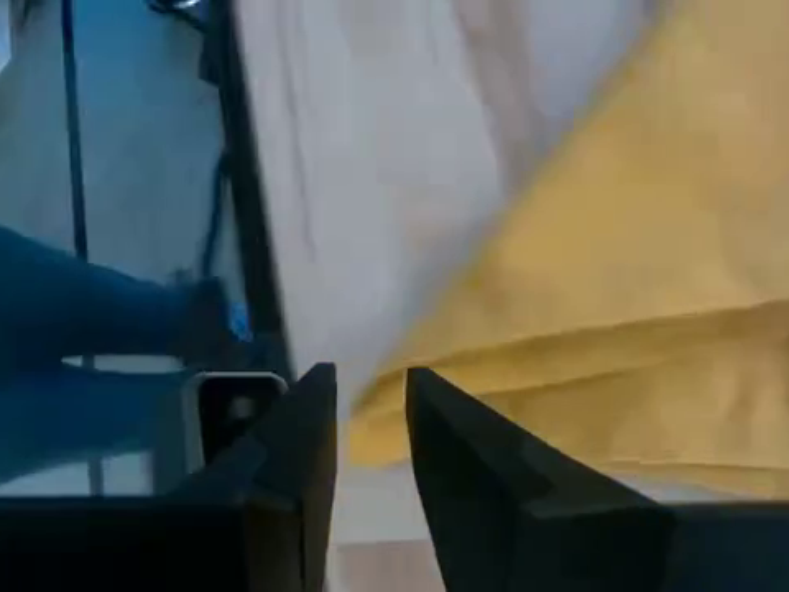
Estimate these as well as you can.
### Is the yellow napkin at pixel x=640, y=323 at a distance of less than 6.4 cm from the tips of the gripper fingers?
No

